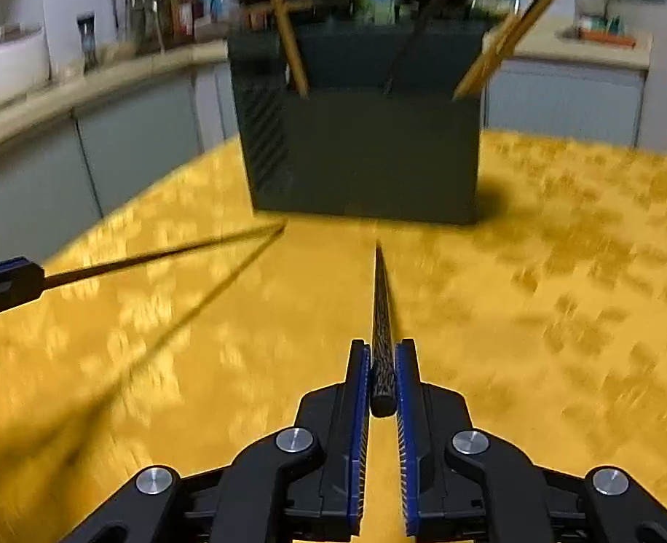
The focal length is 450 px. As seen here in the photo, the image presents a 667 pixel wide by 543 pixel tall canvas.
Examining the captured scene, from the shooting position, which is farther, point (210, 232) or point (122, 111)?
point (122, 111)

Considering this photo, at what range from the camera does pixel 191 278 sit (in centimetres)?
34.1

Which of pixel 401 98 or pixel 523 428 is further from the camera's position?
pixel 401 98

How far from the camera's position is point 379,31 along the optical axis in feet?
1.084

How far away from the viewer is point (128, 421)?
0.225m

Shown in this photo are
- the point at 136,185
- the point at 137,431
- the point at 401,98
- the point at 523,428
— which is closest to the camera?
the point at 523,428

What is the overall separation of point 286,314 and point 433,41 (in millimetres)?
241

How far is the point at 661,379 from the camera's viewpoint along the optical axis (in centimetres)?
20.1

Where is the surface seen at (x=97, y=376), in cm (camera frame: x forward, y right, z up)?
(25.6, -15.3, -6.8)

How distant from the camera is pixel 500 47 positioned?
26.5 centimetres

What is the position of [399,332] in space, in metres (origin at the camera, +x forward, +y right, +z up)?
(0.269, 0.040, -0.037)

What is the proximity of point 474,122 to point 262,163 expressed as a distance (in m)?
0.188

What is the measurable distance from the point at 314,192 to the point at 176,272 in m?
0.138

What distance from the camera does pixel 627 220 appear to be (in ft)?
1.152

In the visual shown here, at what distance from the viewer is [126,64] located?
1057 millimetres

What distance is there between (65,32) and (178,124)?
0.516 metres

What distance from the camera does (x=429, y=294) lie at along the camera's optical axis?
0.297 m

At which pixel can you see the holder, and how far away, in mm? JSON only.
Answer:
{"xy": [365, 147], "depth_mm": 350}
